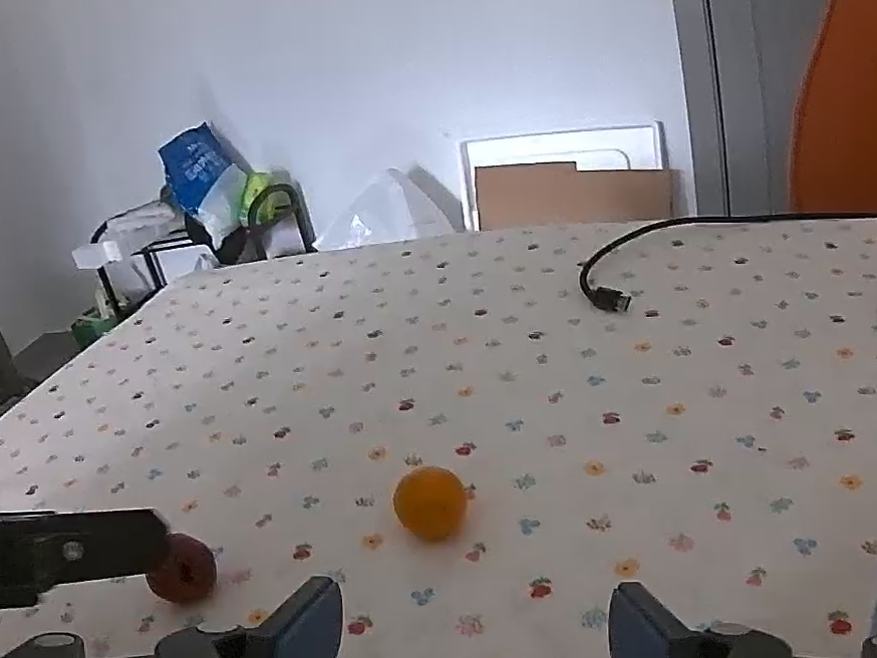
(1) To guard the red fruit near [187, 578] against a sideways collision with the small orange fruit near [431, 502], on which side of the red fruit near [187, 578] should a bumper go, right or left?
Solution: right
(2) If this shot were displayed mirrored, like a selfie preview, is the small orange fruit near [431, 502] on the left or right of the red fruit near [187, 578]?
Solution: left
